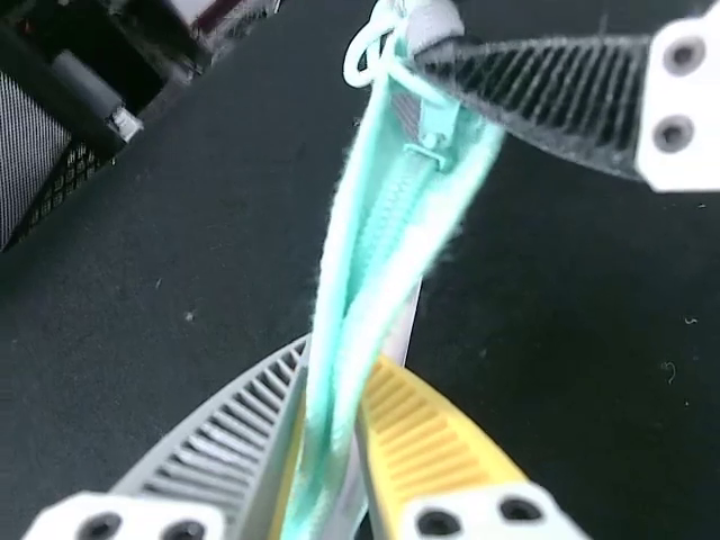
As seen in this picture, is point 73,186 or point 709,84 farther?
point 73,186

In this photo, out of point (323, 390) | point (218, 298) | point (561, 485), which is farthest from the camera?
point (218, 298)

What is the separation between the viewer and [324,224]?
301 millimetres

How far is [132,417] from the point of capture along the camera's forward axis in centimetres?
29.6

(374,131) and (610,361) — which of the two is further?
(610,361)

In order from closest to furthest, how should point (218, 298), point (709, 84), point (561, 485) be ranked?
point (709, 84) < point (561, 485) < point (218, 298)

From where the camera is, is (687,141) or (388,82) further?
(388,82)

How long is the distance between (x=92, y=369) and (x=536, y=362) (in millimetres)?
256

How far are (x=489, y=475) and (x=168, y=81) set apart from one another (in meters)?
0.37

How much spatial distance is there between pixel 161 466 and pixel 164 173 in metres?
0.29

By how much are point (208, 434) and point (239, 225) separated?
0.24 meters

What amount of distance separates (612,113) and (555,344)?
178 millimetres

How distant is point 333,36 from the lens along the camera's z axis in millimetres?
344

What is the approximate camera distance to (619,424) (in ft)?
0.75

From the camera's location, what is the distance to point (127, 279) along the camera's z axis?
328 mm

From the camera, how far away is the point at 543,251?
0.856 ft

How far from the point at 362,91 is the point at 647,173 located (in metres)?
0.26

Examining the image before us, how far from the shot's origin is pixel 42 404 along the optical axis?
12.46 inches

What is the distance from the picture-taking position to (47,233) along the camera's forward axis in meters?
0.36

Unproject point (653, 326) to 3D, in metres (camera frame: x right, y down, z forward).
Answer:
(0.141, 0.029, 0.237)

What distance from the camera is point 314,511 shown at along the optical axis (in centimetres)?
12.1

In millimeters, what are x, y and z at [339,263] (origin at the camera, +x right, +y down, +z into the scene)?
(-2, 0, 113)

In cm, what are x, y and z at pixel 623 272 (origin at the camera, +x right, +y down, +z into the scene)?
(13.3, 0.5, 24.8)
